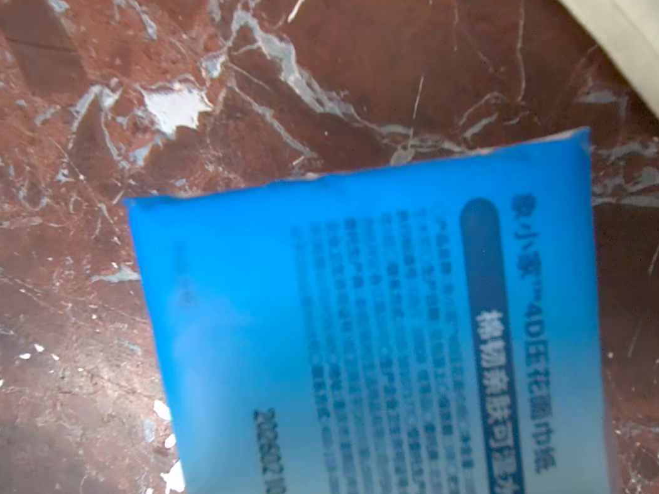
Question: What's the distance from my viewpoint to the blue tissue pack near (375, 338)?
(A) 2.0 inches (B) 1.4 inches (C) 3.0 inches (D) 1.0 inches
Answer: C

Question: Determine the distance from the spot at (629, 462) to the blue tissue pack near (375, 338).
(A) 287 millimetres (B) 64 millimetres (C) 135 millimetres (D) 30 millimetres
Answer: C

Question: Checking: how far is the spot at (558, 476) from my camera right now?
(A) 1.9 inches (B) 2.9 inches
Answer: B

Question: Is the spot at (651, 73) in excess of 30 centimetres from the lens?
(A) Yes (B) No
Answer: B

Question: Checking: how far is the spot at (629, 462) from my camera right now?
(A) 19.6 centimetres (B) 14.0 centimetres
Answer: B

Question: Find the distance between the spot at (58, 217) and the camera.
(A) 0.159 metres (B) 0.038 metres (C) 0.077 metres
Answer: A

